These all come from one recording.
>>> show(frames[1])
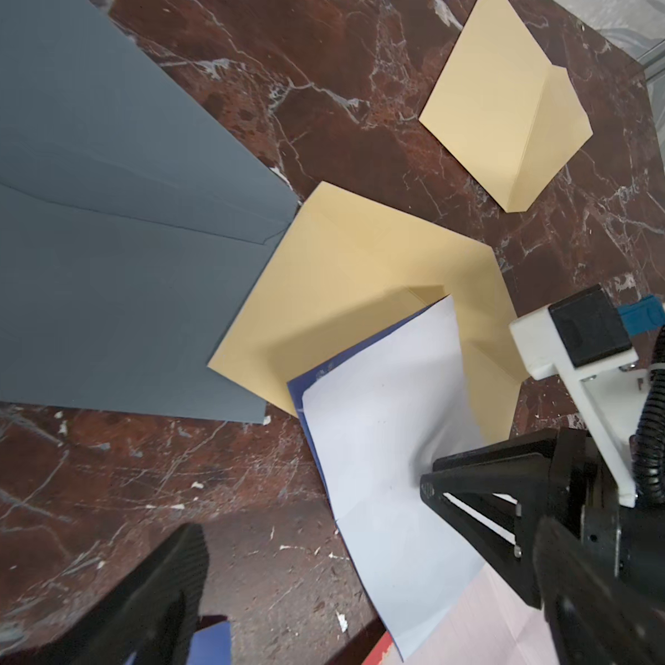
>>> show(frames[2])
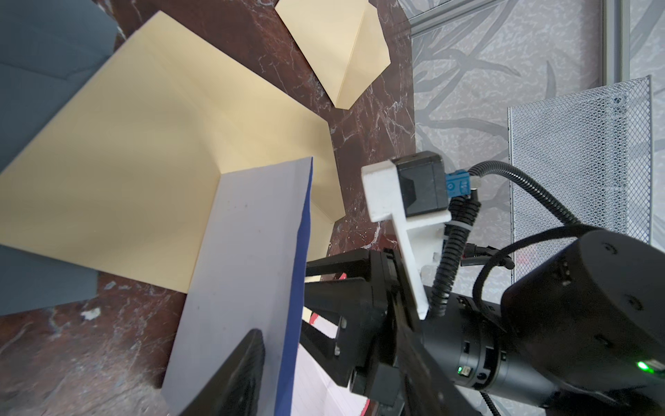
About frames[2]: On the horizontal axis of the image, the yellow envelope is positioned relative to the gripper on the left.
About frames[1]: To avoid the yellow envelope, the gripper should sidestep left.
